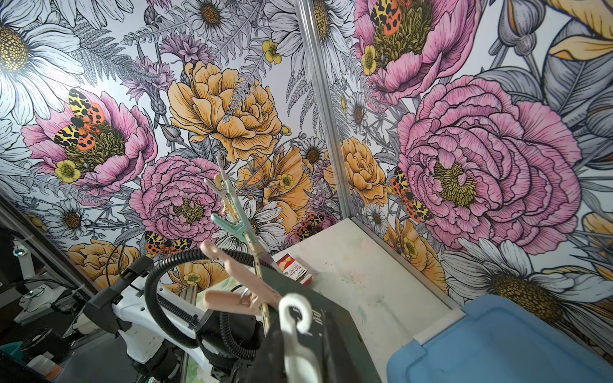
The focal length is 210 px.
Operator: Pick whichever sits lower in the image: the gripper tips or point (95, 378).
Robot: Point (95, 378).
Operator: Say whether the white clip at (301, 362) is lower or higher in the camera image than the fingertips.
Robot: Lower.
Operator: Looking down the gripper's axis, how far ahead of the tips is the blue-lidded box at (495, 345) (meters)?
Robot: Approx. 0.131 m.
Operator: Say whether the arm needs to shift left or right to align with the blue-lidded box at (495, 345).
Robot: Right.
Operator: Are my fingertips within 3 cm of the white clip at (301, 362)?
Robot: Yep.
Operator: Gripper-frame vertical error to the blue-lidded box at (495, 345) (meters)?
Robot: Down: 0.227 m.
